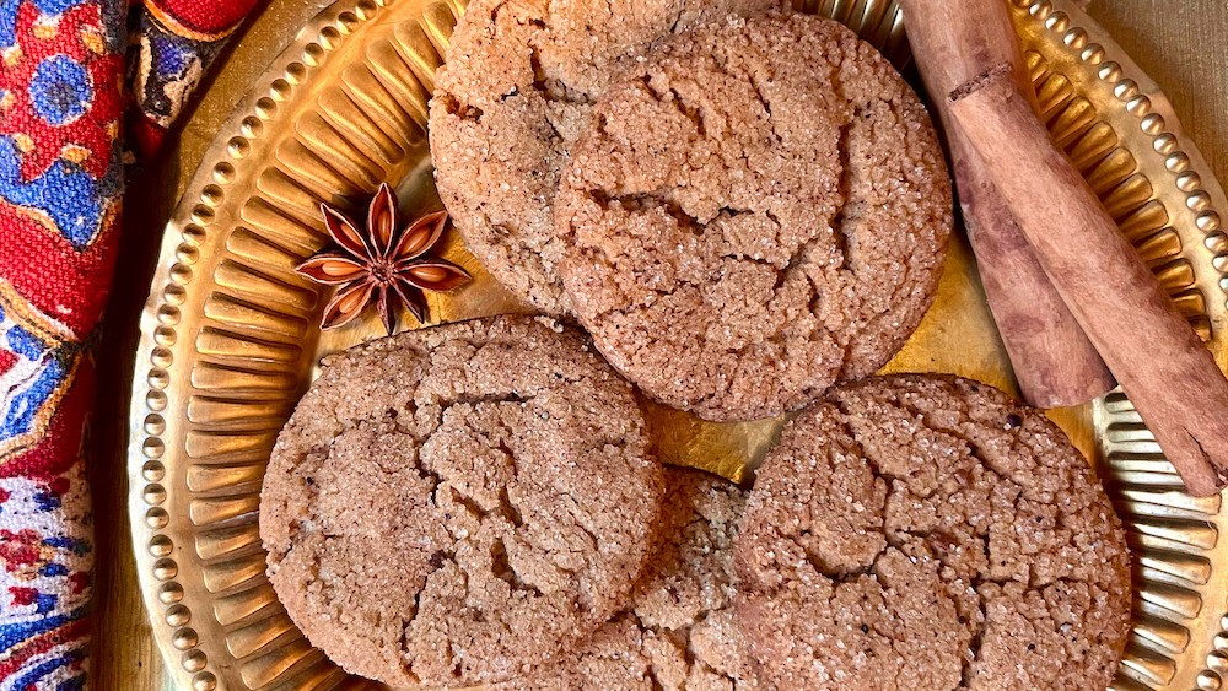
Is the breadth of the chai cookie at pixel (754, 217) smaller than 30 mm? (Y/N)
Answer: N
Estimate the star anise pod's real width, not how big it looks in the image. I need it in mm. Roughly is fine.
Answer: 32
